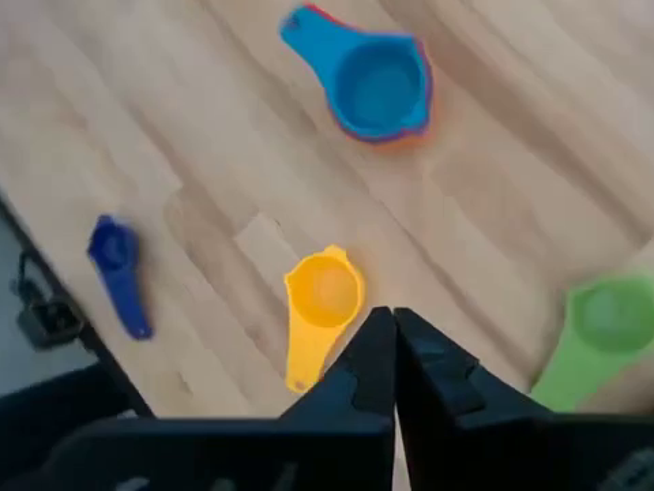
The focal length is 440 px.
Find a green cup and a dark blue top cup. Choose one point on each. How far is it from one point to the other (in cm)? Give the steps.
Green cup: pixel (612, 329), depth ~ 31.7 cm
Dark blue top cup: pixel (371, 67), depth ~ 33.1 cm
Gap across the image ~ 26.1 cm
Depth gap = 33.1 - 31.7 = 1.4 cm
Distance = sqrt(gap across the image**2 + depth gap**2) = sqrt(26.1**2 + 1.4**2) = 26.1 cm
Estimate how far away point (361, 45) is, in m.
0.324
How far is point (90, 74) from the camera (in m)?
0.475
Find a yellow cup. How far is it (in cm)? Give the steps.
Location: (324, 280)
Edges: (290, 319), (354, 318)
Apparent size = sqrt((354 - 290)**2 + (319 - 318)**2) = 64 px
True size ~ 5.5 cm
Distance from the camera = focal length * true size / apparent size = 440 * 5.5 / 64 = 37.8 cm
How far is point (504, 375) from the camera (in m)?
0.364
